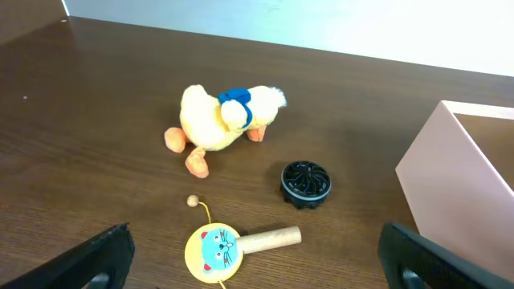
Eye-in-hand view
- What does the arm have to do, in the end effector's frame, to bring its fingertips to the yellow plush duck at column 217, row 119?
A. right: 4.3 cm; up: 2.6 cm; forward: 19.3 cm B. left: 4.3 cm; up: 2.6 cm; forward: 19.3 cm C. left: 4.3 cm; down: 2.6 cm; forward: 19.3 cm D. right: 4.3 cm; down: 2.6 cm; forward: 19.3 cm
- C. left: 4.3 cm; down: 2.6 cm; forward: 19.3 cm
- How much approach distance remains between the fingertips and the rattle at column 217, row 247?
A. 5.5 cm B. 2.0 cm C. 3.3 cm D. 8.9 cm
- D. 8.9 cm
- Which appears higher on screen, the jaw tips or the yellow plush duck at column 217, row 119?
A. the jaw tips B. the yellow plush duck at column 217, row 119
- B. the yellow plush duck at column 217, row 119
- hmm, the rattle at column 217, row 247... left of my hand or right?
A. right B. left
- B. left
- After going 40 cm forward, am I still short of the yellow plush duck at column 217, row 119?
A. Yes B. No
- B. No
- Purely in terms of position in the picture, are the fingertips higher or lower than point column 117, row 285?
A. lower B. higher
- B. higher
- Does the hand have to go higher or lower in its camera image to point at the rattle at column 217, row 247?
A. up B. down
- B. down
